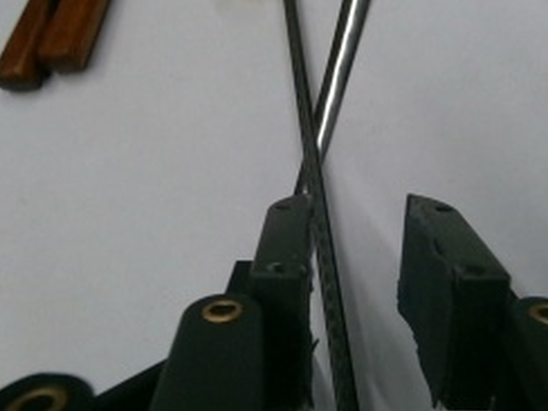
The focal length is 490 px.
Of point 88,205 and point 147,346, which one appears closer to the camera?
point 147,346

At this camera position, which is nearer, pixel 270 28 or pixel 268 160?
pixel 268 160

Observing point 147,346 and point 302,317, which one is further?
point 147,346

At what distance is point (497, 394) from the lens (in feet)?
0.219

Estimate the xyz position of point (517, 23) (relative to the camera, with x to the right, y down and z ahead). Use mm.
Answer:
(82, -61, 157)

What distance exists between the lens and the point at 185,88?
174mm

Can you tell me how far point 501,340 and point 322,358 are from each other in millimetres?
64

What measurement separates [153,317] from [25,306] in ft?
0.132

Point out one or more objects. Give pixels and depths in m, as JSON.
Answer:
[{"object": "black chopstick", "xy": [311, 140], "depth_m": 0.151}]

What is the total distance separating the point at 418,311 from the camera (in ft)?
0.276

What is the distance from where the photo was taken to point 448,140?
143 mm

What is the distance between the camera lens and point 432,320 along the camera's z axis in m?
0.077

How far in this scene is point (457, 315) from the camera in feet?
0.225

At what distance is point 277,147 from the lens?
15.5 cm

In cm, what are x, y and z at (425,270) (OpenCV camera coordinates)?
(2.6, 1.1, 8.1)

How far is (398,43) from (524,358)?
5.08 inches

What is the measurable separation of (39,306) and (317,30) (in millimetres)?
127

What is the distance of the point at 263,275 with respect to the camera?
0.246 feet
